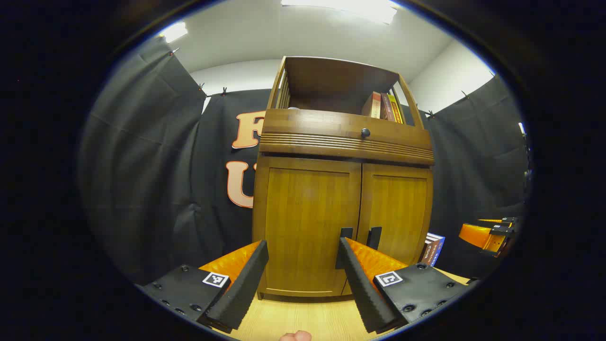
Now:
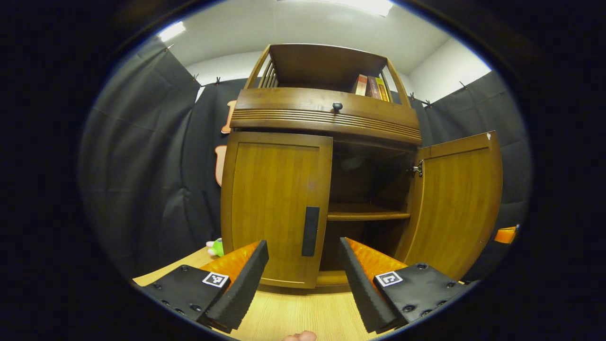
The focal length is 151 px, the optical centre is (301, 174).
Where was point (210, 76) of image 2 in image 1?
[216, 85]
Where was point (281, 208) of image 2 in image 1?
[315, 230]
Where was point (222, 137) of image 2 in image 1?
[233, 152]
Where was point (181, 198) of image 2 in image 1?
[191, 214]
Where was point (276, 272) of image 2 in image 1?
[306, 283]
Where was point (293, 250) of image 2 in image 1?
[325, 264]
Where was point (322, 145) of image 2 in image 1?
[351, 171]
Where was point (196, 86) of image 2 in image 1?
[202, 96]
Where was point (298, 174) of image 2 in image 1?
[330, 198]
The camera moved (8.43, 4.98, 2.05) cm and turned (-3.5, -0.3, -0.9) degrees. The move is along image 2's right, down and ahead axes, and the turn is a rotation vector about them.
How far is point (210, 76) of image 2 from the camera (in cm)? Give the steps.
Same point in image 1: (216, 85)
Lens distortion: too large to triangulate
Depth by eye ≈ 93.8 cm
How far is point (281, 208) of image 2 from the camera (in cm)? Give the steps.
Same point in image 1: (315, 230)
Lens distortion: too large to triangulate
Depth by eye ≈ 36.2 cm
